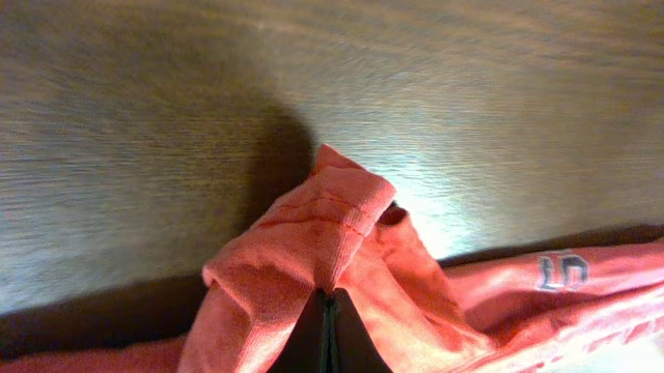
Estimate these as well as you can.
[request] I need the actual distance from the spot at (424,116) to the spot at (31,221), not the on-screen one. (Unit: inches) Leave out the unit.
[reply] 6.4
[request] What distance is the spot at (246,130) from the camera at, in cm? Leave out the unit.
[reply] 13.1
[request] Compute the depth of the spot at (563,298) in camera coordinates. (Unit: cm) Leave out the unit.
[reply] 25.2
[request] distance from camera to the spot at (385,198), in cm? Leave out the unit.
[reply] 11.9
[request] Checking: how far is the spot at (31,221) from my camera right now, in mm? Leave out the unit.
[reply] 115
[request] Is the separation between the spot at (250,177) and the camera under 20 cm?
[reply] Yep
